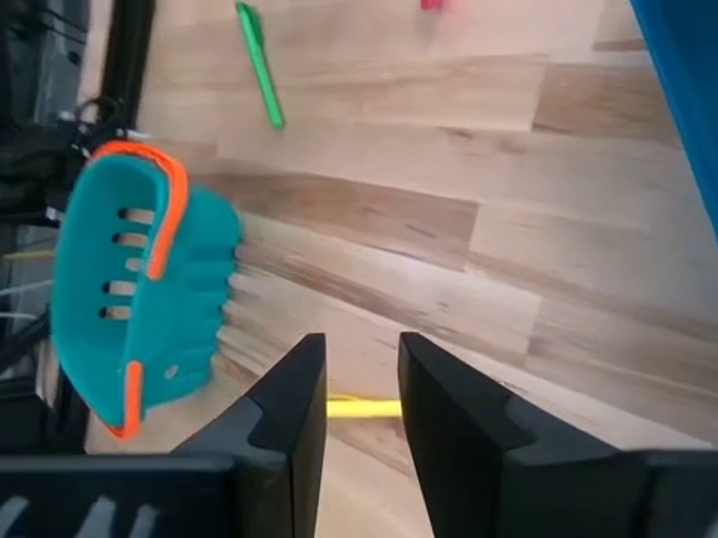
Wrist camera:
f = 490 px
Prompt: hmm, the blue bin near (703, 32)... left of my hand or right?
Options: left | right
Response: right

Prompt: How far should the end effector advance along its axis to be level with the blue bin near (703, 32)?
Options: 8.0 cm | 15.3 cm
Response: 15.3 cm

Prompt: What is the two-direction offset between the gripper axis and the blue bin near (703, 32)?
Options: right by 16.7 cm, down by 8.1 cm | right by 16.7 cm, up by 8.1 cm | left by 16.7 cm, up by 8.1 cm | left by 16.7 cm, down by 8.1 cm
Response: right by 16.7 cm, up by 8.1 cm

